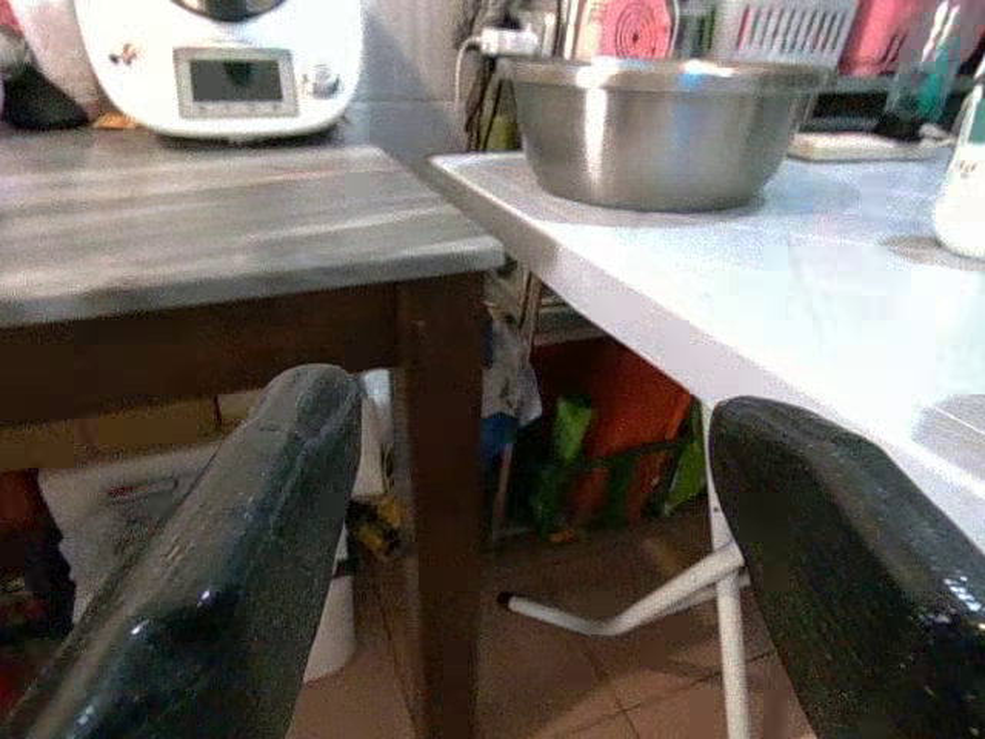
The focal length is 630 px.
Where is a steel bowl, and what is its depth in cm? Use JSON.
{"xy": [634, 134], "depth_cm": 45.8}
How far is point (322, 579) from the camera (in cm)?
8.3
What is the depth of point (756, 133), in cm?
46.4
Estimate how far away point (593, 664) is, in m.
0.954
